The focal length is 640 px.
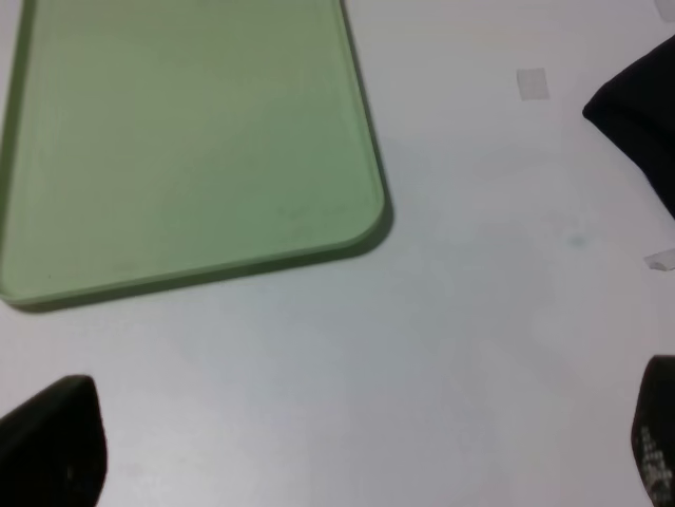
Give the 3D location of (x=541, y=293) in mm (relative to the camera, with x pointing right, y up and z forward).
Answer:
(124, -26, 390)

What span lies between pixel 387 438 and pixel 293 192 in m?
0.179

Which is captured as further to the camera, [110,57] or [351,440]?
[110,57]

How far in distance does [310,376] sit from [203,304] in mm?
86

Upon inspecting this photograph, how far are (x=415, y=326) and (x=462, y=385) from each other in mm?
44

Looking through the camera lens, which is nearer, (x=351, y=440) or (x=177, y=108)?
(x=351, y=440)

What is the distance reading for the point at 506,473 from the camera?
0.340 metres

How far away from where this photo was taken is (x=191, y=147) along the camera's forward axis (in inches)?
18.67

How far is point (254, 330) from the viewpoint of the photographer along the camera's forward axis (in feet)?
1.302

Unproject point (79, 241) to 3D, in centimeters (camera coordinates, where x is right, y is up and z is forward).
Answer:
(-17.6, 0.6, 44.2)

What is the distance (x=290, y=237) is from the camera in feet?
1.397

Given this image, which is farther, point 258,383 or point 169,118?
point 169,118

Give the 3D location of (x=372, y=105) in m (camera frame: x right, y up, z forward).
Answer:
(0.027, 0.108, 0.479)

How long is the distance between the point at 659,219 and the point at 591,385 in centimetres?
12.2

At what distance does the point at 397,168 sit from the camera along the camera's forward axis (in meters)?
0.447

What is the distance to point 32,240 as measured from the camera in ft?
1.464

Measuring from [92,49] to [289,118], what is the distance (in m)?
0.190

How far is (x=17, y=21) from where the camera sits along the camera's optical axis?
0.558 metres

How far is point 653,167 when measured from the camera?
16.33 inches

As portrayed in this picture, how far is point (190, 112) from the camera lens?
49.2 cm

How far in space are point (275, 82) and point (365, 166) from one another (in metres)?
0.110
